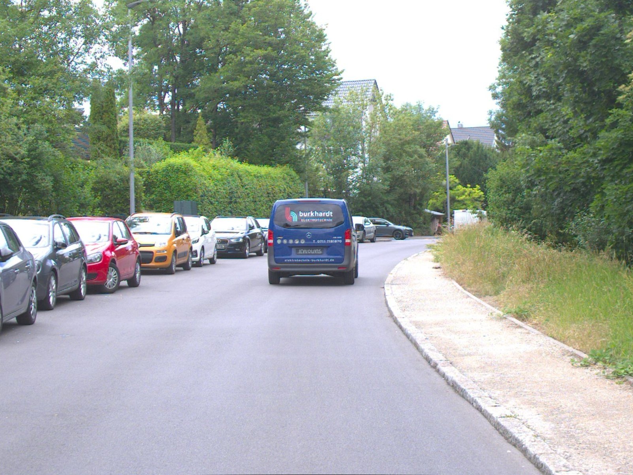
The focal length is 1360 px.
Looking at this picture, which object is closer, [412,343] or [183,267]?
[412,343]

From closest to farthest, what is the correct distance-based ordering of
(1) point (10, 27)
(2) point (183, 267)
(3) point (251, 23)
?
(2) point (183, 267) → (1) point (10, 27) → (3) point (251, 23)

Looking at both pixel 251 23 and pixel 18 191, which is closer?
pixel 18 191

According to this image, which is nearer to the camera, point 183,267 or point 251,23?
point 183,267

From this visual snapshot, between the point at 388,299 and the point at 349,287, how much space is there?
333cm

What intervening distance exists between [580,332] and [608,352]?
1.22 m

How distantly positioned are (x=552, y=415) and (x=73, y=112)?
27.4 m

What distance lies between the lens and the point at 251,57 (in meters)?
71.2

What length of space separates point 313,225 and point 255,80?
43854 mm

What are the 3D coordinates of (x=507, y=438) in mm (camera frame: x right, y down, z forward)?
(1331, 1388, 9441)

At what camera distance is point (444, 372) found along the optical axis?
1340 cm

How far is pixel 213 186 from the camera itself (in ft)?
179

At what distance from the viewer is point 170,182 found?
54396 mm

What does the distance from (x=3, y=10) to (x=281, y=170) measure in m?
30.7

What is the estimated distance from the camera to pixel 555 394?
11272mm

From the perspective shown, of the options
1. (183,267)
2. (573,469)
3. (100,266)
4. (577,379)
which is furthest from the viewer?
(183,267)

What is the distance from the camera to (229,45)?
242ft

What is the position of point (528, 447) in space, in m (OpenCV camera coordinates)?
(1.37, 1.35, 8.80)

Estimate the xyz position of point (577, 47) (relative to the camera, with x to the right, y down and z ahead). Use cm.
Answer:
(451, -327, 2349)

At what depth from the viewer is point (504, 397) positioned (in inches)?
442

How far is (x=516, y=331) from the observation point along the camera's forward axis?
1679cm

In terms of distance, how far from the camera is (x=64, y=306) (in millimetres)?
21108

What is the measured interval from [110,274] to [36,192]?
10.1 metres
